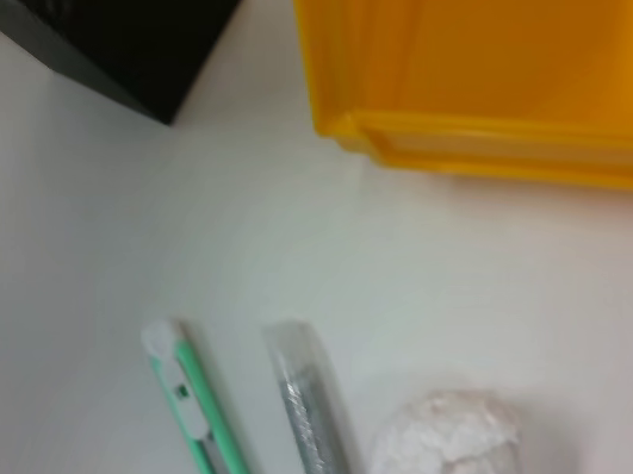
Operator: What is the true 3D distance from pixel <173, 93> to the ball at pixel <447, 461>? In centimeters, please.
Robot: 18.5 centimeters
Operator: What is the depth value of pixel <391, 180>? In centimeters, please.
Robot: 28.6 centimeters
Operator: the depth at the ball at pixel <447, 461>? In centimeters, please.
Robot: 22.7 centimeters
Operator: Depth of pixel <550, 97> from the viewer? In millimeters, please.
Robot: 278 millimeters
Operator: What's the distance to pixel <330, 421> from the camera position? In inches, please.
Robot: 10.5 inches
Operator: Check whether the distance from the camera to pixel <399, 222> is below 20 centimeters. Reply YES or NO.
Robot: NO
